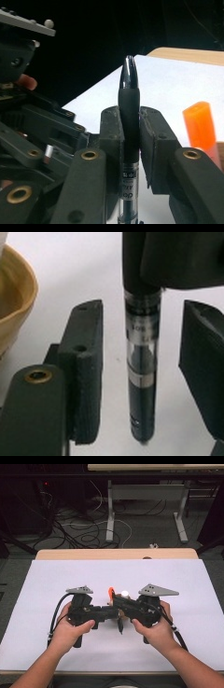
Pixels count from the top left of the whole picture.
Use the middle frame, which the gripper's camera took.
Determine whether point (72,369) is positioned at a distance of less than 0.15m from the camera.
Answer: yes
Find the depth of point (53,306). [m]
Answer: 0.294
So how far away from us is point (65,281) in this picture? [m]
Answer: 0.318
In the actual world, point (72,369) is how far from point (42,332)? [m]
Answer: 0.200
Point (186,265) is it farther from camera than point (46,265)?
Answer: no
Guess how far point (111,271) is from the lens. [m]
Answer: 0.362
